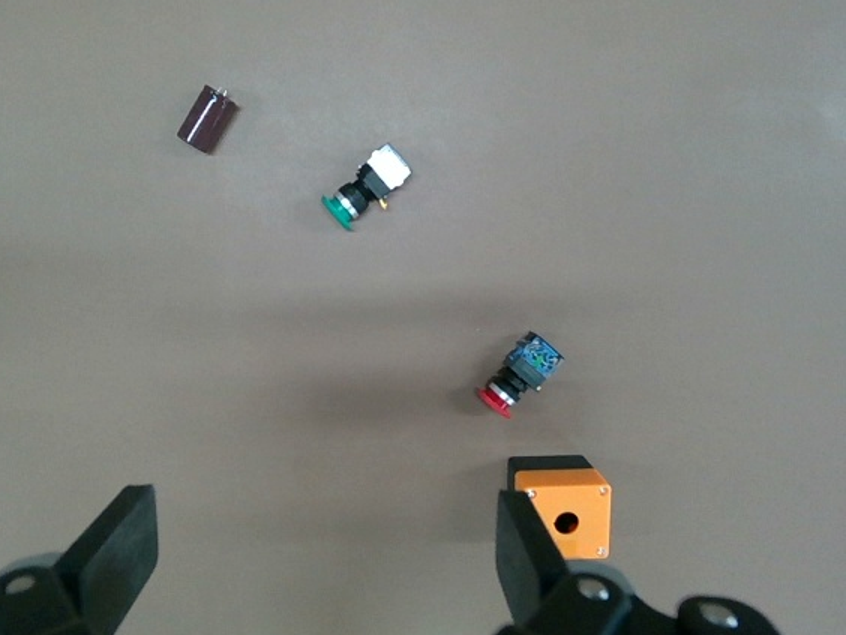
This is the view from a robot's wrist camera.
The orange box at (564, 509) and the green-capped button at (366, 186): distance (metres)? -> Straight line: 0.333 metres.
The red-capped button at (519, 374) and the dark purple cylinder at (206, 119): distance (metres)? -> Straight line: 0.356 metres.
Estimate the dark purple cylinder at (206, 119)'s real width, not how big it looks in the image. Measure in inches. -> 1.3 inches or so.
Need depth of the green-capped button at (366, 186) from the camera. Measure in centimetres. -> Its depth is about 50.5 centimetres.
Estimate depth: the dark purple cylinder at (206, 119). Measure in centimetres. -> The depth is 49.7 centimetres.
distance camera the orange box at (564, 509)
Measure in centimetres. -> It's 51.0 centimetres away.
